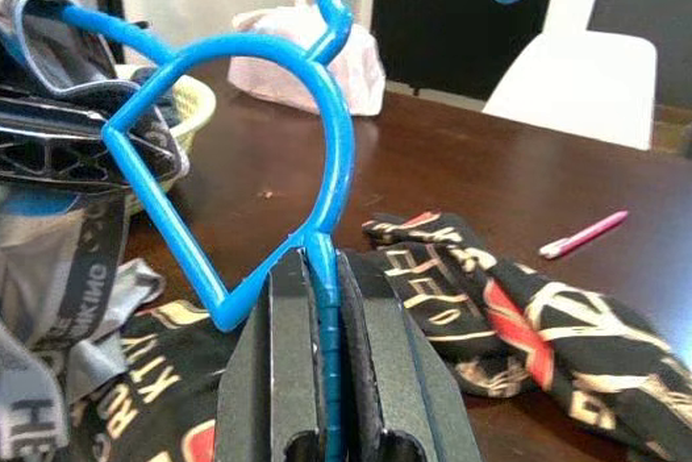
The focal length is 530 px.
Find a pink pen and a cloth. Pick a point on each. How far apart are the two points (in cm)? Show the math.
Pink pen: at (565, 245), depth ≈ 47.0 cm
Cloth: at (512, 331), depth ≈ 31.5 cm
Gap across the image ≈ 12.0 cm
Depth gap = 47.0 - 31.5 = 15.5 cm
Total distance = sqrt(gap across the image^2 + depth gap^2) = sqrt(12.0^2 + 15.5^2) = 19.6 cm
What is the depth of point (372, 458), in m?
0.066
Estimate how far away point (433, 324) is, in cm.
33.0
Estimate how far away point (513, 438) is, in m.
0.289
